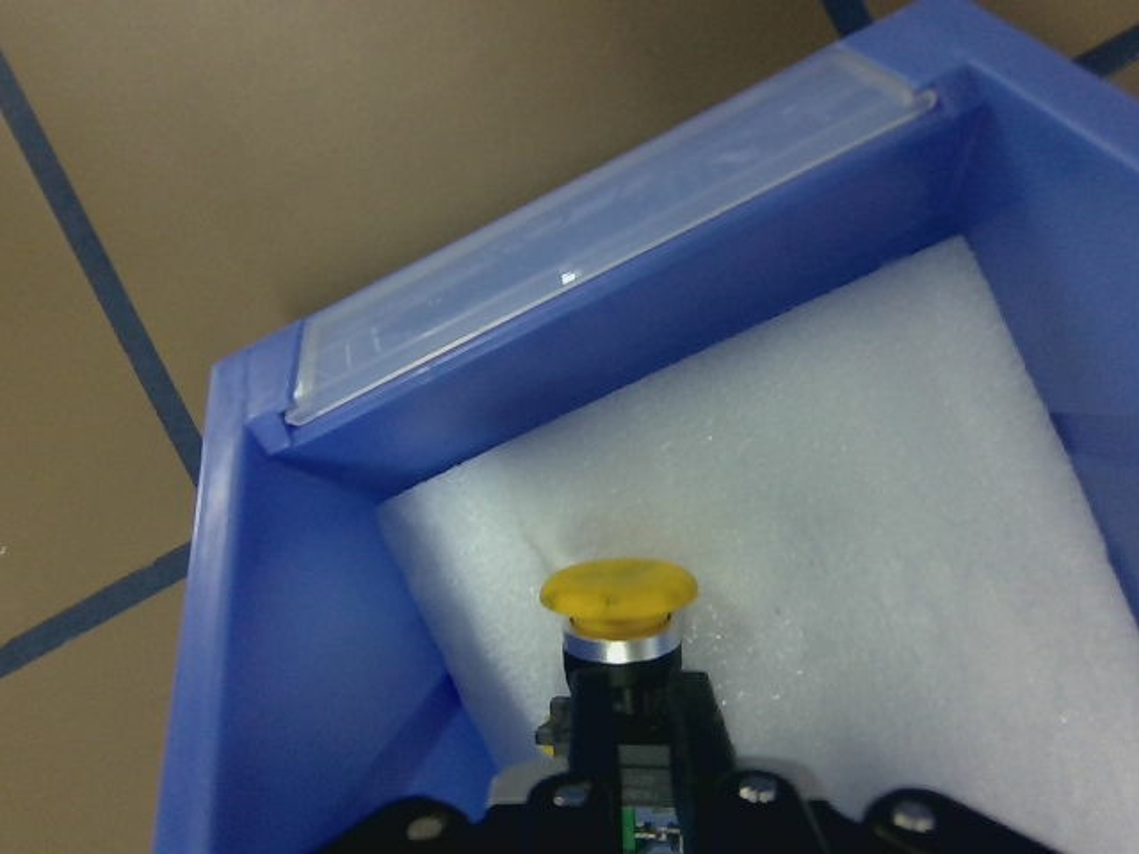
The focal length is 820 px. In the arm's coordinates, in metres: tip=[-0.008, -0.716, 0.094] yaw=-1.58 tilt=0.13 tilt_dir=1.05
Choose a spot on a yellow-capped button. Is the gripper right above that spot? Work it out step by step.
Yellow-capped button: at (623, 596)
Where the gripper would land: (638, 719)
Error right in the picture ≈ -0.004 m
Error up in the picture ≈ 0.018 m
Picture right, in the arm's axes = (cos(yaw), sin(yaw)) = (cos(-1.58), sin(-1.58)) = (-0.009, -1.000)
Picture up, in the arm's axes = (-sin(yaw), cos(yaw)) = (1.000, -0.009)
Move = error right × picture right + error up × picture up = -0.004 × (-0.009, -1.000) + 0.018 × (1.000, -0.009) = (0.018, 0.004) m
Goal = tip + move = (-0.008, -0.716) + (0.018, 0.004) = (0.010, -0.712) m
Distance to move = √(0.018² + 0.004²) = 0.018 m
Lined up (within 0.02 m)? 0.018 < 0.02, so yes
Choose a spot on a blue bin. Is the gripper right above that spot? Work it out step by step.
Blue bin: at (935, 125)
Where the gripper would land: (638, 719)
Error right in the picture ≈ 0.064 m
Error up in the picture ≈ 0.121 m
Picture right, in the arm's axes = (cos(yaw), sin(yaw)) = (cos(-1.58), sin(-1.58)) = (-0.009, -1.000)
Picture up, in the arm's axes = (-sin(yaw), cos(yaw)) = (1.000, -0.009)
Move = error right × picture right + error up × picture up = 0.064 × (-0.009, -1.000) + 0.121 × (1.000, -0.009) = (0.120, -0.065) m
Goal = tip + move = (-0.008, -0.716) + (0.120, -0.065) = (0.112, -0.781) m
Distance to move = √(0.120² + (-0.065)²) = 0.136 m
Lined up (within 0.02 m)? 0.136 ≥ 0.02, so no
